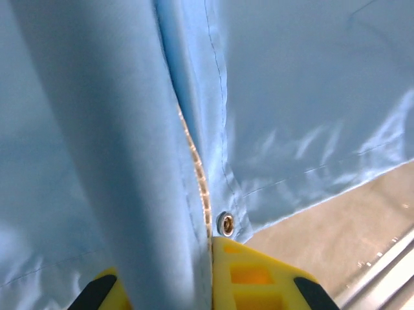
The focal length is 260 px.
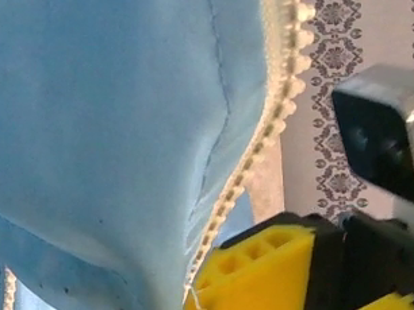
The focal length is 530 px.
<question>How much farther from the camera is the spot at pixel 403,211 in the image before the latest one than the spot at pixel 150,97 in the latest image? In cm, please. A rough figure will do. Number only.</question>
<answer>14</answer>
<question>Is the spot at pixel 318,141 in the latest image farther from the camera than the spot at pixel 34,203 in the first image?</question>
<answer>yes</answer>
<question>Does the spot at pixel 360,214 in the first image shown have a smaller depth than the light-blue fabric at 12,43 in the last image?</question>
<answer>no</answer>
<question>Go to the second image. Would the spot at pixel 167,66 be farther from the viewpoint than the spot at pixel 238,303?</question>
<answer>no</answer>
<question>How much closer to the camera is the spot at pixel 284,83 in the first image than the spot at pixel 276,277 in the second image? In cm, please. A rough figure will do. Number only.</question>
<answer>3</answer>
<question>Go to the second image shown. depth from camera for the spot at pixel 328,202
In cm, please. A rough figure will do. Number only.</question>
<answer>79</answer>
